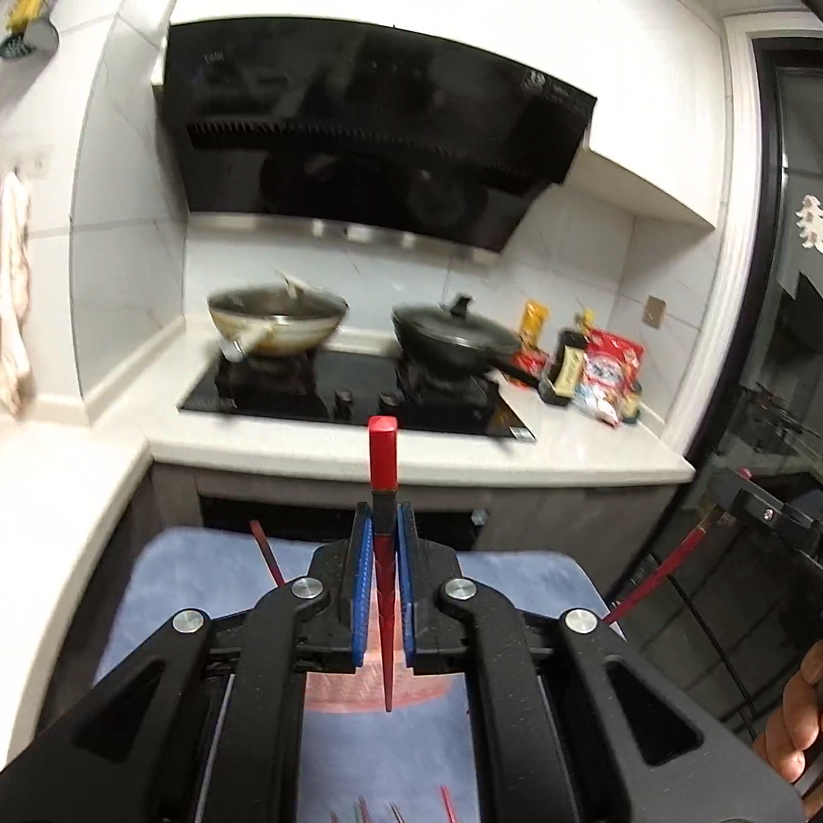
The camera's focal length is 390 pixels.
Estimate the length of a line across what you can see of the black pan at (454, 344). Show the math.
True span ~ 28.6 cm
Edges: (395, 331), (520, 343)
Apparent span = sqrt((520 - 395)**2 + (343 - 331)**2) = 126 px
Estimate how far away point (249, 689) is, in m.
0.05
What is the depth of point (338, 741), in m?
0.29
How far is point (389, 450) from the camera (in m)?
0.10
